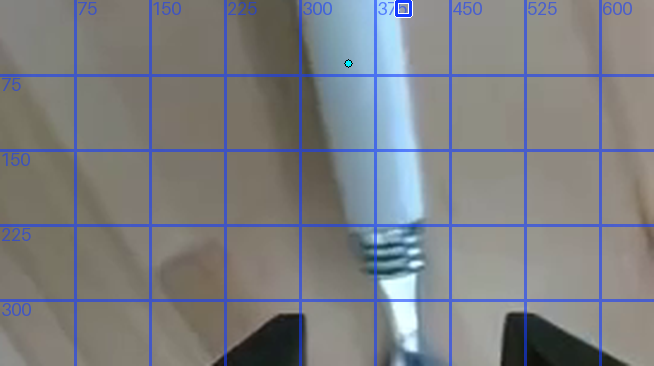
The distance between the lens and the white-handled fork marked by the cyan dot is 12 centimeters.
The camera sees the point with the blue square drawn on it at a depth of 13 centimeters.
